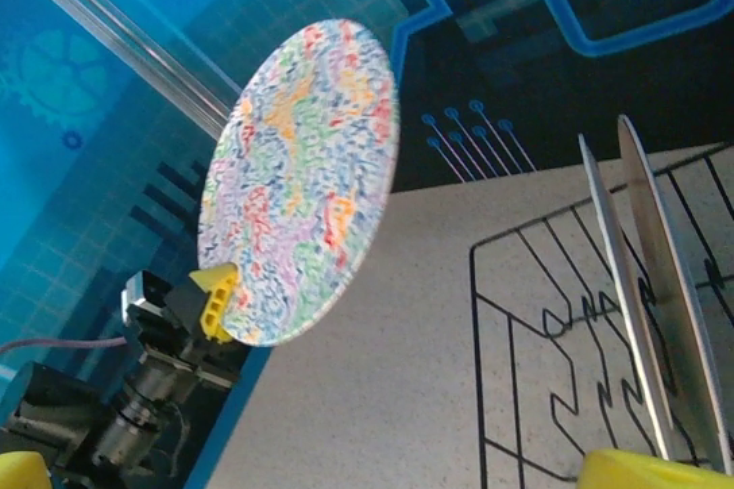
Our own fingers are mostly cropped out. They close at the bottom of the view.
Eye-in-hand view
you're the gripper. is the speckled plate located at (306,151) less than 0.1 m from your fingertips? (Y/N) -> N.
